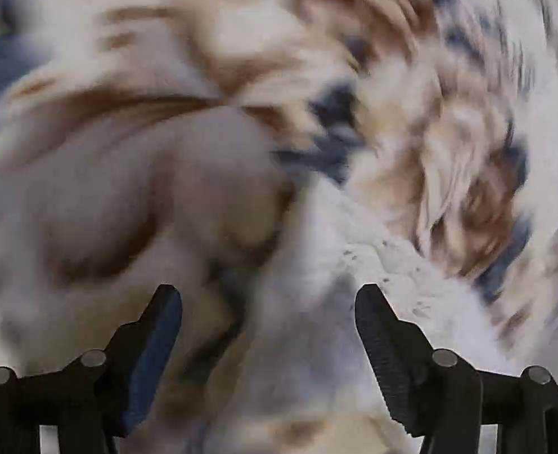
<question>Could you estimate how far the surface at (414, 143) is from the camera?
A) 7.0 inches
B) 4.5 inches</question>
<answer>A) 7.0 inches</answer>
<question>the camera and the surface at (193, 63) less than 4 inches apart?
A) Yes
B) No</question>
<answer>B) No</answer>
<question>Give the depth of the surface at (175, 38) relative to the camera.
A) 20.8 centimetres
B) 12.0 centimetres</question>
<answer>B) 12.0 centimetres</answer>
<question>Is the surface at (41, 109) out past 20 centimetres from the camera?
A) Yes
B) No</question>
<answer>B) No</answer>
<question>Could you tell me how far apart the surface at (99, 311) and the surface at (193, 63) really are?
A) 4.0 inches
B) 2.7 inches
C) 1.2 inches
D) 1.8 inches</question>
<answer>A) 4.0 inches</answer>
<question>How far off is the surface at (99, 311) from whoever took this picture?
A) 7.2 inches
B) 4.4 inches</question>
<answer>B) 4.4 inches</answer>
